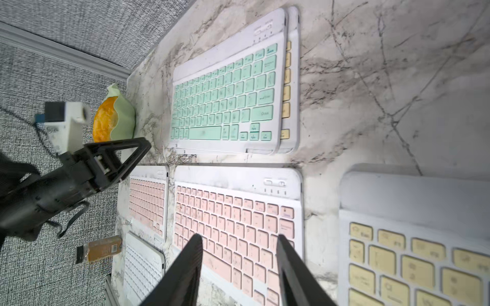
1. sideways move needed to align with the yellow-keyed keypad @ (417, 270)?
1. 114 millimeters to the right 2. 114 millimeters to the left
1
